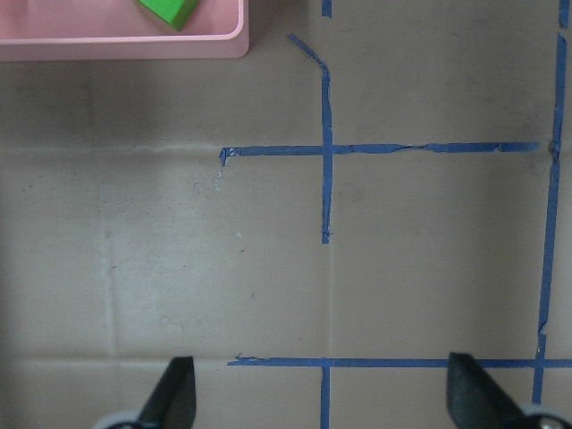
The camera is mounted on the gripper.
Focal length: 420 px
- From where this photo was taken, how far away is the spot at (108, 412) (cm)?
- 49.8 cm
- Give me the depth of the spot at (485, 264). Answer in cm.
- 45.3 cm
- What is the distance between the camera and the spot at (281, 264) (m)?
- 0.463 m
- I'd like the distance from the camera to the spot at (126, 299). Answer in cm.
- 47.7 cm
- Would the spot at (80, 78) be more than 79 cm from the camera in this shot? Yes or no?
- no
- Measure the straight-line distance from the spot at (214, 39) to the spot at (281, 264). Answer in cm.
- 24.1 cm
